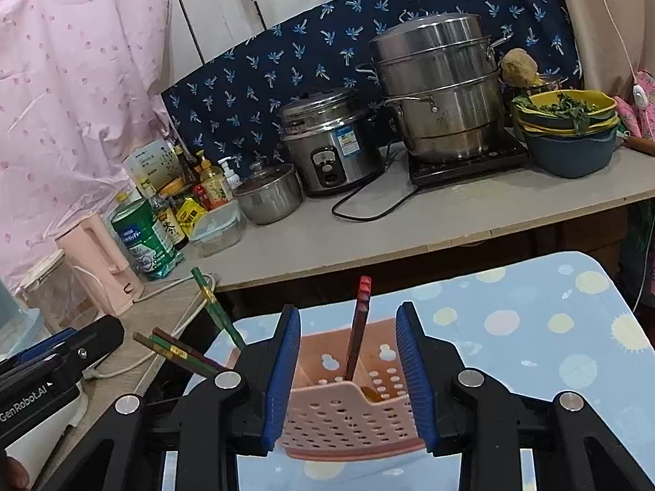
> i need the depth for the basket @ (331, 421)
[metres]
That's 0.278 metres.
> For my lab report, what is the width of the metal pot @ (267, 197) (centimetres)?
Around 17.1 centimetres, I'd say.
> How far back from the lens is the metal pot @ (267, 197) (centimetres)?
It's 87.7 centimetres away.
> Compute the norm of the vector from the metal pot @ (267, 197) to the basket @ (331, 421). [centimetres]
Estimated: 68.2 centimetres.
